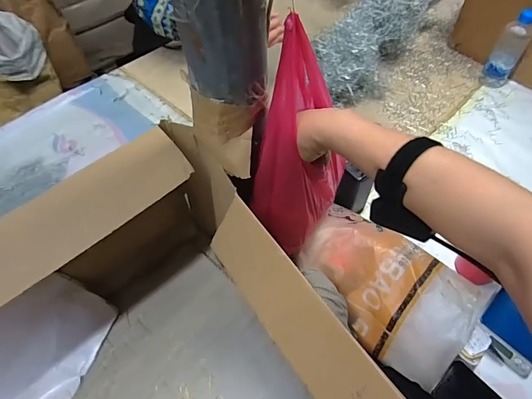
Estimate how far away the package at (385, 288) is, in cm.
56.1
